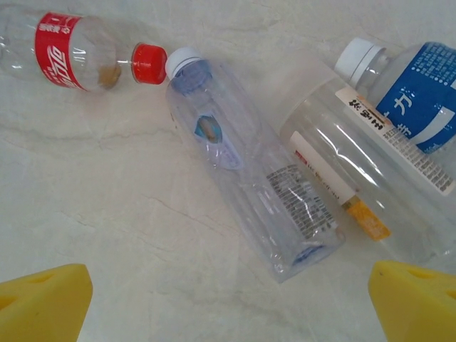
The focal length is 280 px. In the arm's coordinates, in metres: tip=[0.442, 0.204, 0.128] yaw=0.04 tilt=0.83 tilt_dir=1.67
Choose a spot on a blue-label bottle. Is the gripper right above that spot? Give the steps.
Blue-label bottle: at (417, 92)
Spot straight below the gripper: (239, 278)
Offset right in the picture ≈ 0.112 m
Offset up in the picture ≈ 0.105 m
Picture right, in the arm's axes = (cos(yaw), sin(yaw)) = (cos(0.04), sin(0.04)) = (0.999, 0.040)
Picture up, in the arm's axes = (-sin(yaw), cos(yaw)) = (-0.040, 0.999)
Move = offset right × picture right + offset up × picture up = 0.112 × (0.999, 0.040) + 0.105 × (-0.040, 0.999) = (0.108, 0.109) m
Goal = tip + move = (0.442, 0.204) + (0.108, 0.109) = (0.550, 0.313) m
Length of the move = √(0.108² + 0.109²) = 0.153 m
Lined up (within 0.02 m)? 0.153 ≥ 0.02, so no
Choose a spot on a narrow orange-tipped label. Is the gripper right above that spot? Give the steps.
Narrow orange-tipped label: at (326, 169)
Spot straight below the gripper: (239, 278)
Offset right in the picture ≈ 0.058 m
Offset up in the picture ≈ 0.064 m
Picture right, in the arm's axes = (cos(yaw), sin(yaw)) = (cos(0.04), sin(0.04)) = (0.999, 0.040)
Picture up, in the arm's axes = (-sin(yaw), cos(yaw)) = (-0.040, 0.999)
Move = offset right × picture right + offset up × picture up = 0.058 × (0.999, 0.040) + 0.064 × (-0.040, 0.999) = (0.055, 0.066) m
Goal = tip + move = (0.442, 0.204) + (0.055, 0.066) = (0.497, 0.270) m
Length of the move = √(0.055² + 0.066²) = 0.086 m
Lined up (within 0.02 m)? 0.086 ≥ 0.02, so no
